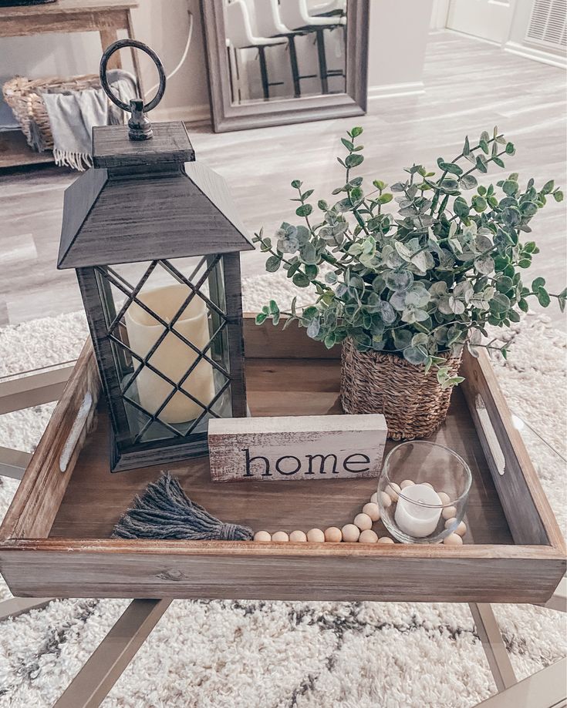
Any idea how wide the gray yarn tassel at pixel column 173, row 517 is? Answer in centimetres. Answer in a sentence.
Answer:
The true width of the gray yarn tassel at pixel column 173, row 517 is 4.9 centimetres.
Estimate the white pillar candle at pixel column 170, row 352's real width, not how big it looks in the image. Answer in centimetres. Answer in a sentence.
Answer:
The real-world width of the white pillar candle at pixel column 170, row 352 is close to 6.2 centimetres.
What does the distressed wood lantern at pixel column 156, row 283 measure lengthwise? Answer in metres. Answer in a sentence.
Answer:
At full length, the distressed wood lantern at pixel column 156, row 283 measures close to 0.344 metres.
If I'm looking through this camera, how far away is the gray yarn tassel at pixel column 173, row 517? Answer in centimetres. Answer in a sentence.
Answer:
Seen from the camera, the gray yarn tassel at pixel column 173, row 517 lies at a depth of 78.8 centimetres.
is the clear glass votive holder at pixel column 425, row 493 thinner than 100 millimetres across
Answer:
Yes.
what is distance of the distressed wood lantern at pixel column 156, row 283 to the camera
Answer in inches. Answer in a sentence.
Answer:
The distressed wood lantern at pixel column 156, row 283 appears at a camera distance of 30.6 inches.
